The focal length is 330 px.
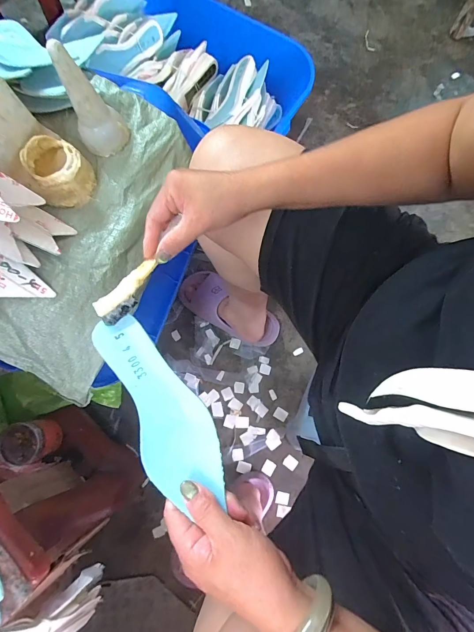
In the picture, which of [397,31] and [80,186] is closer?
[80,186]

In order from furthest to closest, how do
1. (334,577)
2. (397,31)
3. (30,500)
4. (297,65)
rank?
1. (397,31)
2. (297,65)
3. (30,500)
4. (334,577)

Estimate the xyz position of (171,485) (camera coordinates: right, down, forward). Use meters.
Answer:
(-0.059, 0.151, 0.293)

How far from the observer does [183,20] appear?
2.804ft

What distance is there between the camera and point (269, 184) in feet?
1.038

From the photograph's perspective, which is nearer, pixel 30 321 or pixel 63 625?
pixel 63 625

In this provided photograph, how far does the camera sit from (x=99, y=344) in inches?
13.82

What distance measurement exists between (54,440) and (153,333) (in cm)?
32.6

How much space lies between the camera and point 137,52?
0.800 meters

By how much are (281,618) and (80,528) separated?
0.434 m

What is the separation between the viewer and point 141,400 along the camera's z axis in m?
0.329

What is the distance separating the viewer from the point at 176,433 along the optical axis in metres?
0.317

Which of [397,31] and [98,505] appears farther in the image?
[397,31]

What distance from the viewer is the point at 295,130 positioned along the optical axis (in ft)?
3.285

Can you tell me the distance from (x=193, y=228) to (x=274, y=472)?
65.8 centimetres

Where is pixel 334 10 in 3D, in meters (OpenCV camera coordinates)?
(0.322, -1.011, 1.086)

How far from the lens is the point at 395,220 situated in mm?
430

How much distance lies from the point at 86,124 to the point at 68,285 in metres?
0.232

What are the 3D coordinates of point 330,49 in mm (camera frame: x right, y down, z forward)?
(299, -854, 1053)

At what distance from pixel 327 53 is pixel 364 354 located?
3.840 feet

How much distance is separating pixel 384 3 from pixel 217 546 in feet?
5.065

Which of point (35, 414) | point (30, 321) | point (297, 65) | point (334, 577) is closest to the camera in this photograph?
point (334, 577)

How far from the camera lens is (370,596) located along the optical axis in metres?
0.327
